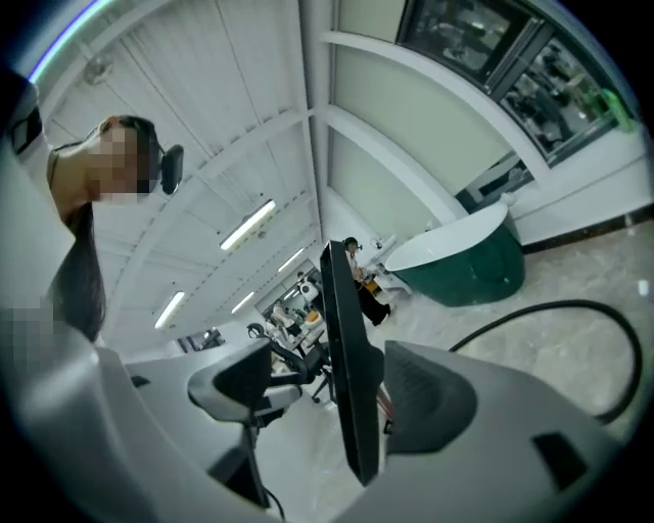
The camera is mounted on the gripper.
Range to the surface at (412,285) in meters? 1.36 m.
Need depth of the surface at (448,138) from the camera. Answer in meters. 0.86 m.
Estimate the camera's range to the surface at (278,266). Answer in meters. 4.91 m.
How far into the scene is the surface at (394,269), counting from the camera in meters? 1.47 m.
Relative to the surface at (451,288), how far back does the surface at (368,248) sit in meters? 2.36 m.
